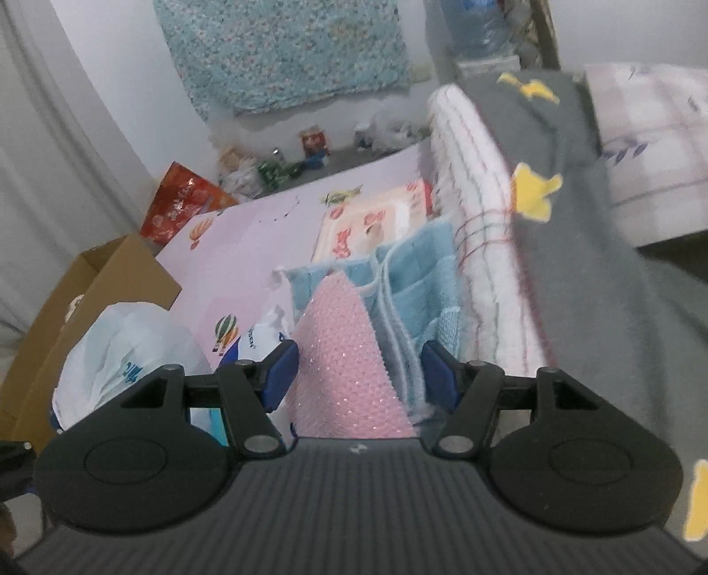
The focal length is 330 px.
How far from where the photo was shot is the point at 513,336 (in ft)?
0.450

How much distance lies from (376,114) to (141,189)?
1.247 m

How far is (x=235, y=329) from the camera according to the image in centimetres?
32.7

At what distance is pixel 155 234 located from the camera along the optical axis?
1404mm

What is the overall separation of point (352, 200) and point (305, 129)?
4.775 ft

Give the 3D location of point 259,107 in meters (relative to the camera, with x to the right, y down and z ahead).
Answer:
(-0.539, -0.865, 1.583)

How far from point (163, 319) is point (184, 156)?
1615mm

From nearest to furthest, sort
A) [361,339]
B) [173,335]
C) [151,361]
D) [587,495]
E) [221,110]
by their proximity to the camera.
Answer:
[587,495], [361,339], [151,361], [173,335], [221,110]

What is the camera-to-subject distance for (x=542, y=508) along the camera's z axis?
0.119 feet

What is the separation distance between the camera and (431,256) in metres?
0.186

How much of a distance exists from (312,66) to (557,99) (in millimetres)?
1453

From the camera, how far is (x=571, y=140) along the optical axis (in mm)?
219

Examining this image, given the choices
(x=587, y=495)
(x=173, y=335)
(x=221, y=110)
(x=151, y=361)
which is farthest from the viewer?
(x=221, y=110)

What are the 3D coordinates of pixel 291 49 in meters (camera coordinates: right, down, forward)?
(-0.329, -1.067, 1.339)

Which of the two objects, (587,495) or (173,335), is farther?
(173,335)

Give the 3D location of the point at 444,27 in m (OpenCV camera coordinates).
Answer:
(0.378, -1.071, 1.153)

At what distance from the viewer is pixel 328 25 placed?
4.078 ft

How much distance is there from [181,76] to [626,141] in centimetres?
204.6

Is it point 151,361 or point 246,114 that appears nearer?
point 151,361

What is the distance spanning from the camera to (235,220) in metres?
0.531

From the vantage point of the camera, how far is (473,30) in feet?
3.299

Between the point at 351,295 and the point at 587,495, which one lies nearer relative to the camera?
the point at 587,495

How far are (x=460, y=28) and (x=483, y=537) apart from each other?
4.818 feet
